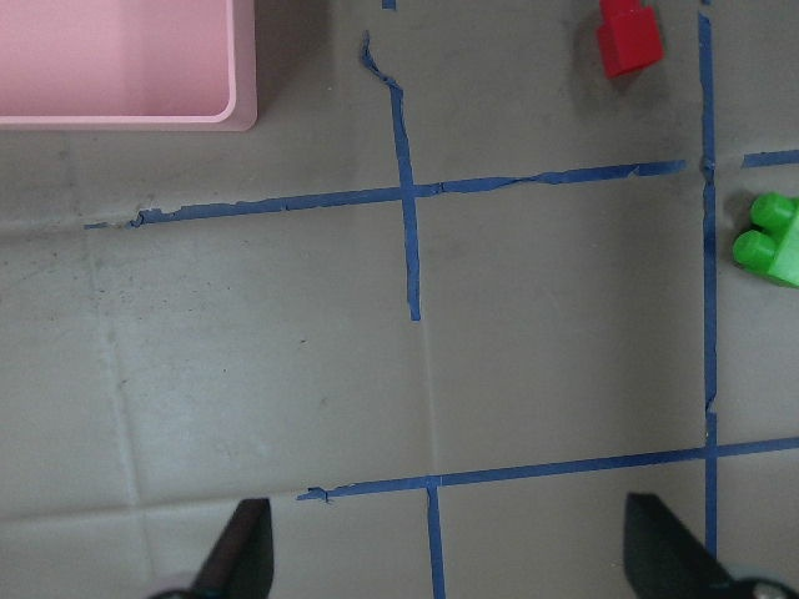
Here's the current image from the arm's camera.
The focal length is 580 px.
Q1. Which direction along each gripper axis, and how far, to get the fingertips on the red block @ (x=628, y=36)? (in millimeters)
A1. To get to the red block @ (x=628, y=36): 148 mm to the right, 221 mm up and 269 mm forward.

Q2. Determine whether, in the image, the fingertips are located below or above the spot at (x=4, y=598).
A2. In the image, the fingertips are above the spot at (x=4, y=598).

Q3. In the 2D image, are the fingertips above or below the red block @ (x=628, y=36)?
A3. The fingertips appear below the red block @ (x=628, y=36) in the 2D image.

